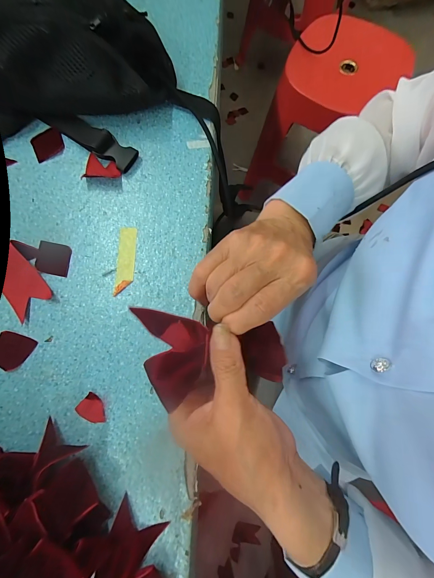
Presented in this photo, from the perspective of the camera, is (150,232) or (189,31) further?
(189,31)

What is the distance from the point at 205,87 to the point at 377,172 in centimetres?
22.6

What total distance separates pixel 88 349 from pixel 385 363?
0.25 metres

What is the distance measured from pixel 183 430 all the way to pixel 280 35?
1501 millimetres

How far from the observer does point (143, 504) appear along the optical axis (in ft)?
0.76

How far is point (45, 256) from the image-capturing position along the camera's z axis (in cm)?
28.0

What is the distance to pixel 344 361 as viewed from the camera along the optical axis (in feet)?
0.64

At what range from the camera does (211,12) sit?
35.8cm

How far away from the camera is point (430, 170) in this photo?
19.4 cm

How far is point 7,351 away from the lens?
258mm

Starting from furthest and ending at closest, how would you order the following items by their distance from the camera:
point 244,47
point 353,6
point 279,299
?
1. point 353,6
2. point 244,47
3. point 279,299

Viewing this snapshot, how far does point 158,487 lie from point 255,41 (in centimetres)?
149.2

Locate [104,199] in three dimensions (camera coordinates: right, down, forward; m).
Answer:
(-0.122, -0.097, 0.295)

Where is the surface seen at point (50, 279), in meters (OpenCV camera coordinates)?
(-0.168, -0.010, 0.275)

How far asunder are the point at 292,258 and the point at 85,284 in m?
0.21

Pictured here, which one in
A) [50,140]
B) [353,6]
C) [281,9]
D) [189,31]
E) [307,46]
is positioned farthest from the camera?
[353,6]

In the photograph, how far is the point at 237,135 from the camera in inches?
48.03

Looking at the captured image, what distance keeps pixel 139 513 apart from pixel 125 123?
15.59 inches

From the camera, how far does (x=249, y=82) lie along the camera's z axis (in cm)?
116.8

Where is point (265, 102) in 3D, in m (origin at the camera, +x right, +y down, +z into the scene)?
(0.219, -0.835, 1.220)

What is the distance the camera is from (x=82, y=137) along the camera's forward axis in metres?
0.30

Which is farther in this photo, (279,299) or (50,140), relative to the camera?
(50,140)

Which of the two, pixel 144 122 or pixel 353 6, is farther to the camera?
pixel 353 6
